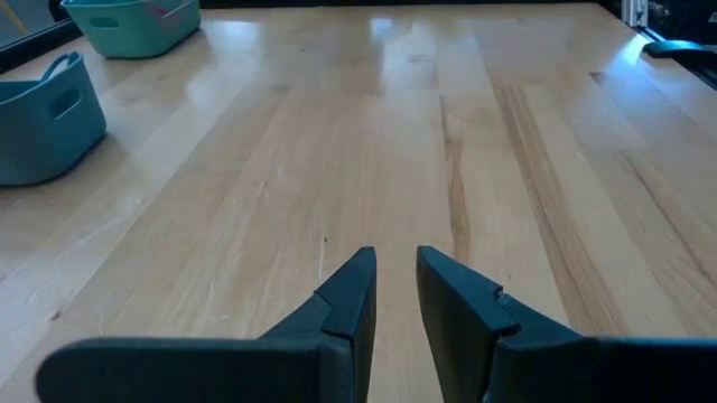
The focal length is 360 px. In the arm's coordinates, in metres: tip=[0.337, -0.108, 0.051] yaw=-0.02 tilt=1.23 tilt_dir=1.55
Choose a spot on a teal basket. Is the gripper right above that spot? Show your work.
Teal basket: pixel (132, 29)
Where the gripper would land: (388, 363)
Offset right in the image ≈ -0.262 m
Offset up in the image ≈ 0.359 m
Image right, in the arm's axes = (cos(yaw), sin(yaw)) = (cos(-0.02), sin(-0.02)) = (1.000, -0.020)
Image up, in the arm's axes = (-sin(yaw), cos(yaw)) = (0.020, 1.000)
Move = offset right × image right + offset up × image up = -0.262 × (1.000, -0.020) + 0.359 × (0.020, 1.000) = (-0.255, 0.364) m
New position = tip + move = (0.337, -0.108) + (-0.255, 0.364) = (0.082, 0.256) m
Length of the move = √((-0.255)² + 0.364²) = 0.444 m
Lined up (within 0.02 m)? 0.444 ≥ 0.02, so no
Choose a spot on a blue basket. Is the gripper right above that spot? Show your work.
Blue basket: pixel (53, 127)
Where the gripper would land: (388, 363)
Offset right in the image ≈ -0.214 m
Offset up in the image ≈ 0.144 m
Image right, in the arm's axes = (cos(yaw), sin(yaw)) = (cos(-0.02), sin(-0.02)) = (1.000, -0.020)
Image up, in the arm's axes = (-sin(yaw), cos(yaw)) = (0.020, 1.000)
Move = offset right × image right + offset up × image up = -0.214 × (1.000, -0.020) + 0.144 × (0.020, 1.000) = (-0.211, 0.148) m
New position = tip + move = (0.337, -0.108) + (-0.211, 0.148) = (0.126, 0.040) m
Length of the move = √((-0.211)² + 0.148²) = 0.258 m
Lined up (within 0.02 m)? 0.258 ≥ 0.02, so no
